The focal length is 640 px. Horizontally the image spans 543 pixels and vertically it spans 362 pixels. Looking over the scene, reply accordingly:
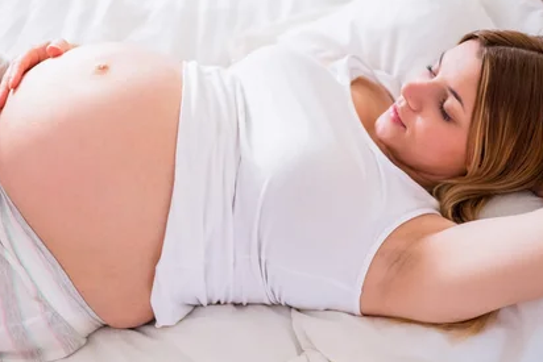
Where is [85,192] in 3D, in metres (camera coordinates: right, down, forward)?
(-0.28, 0.02, 0.94)

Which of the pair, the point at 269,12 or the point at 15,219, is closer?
the point at 15,219

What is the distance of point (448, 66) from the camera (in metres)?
1.08

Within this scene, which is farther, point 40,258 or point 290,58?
point 290,58

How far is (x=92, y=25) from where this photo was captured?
1.34 m

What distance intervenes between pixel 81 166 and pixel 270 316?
384 millimetres

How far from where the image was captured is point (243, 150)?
40.0 inches

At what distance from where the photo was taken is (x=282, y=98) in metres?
1.07

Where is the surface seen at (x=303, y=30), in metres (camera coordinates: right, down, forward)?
(0.07, -0.32, 1.34)

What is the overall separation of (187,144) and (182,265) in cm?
19

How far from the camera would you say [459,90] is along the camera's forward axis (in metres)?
1.05

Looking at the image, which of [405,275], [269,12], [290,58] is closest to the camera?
[405,275]

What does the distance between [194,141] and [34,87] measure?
0.29m

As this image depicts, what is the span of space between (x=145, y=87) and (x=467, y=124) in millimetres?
524

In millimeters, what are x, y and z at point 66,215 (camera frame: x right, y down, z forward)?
(-307, 52, 937)

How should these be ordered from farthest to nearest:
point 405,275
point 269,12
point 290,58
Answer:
point 269,12
point 290,58
point 405,275

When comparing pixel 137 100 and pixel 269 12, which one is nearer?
pixel 137 100

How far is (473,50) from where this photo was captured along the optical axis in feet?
3.54

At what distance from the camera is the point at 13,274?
0.91 metres

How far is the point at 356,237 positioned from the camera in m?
0.95

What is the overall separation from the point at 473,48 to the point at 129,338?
2.42 feet

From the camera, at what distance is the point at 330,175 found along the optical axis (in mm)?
956

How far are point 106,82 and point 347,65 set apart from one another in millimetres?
454
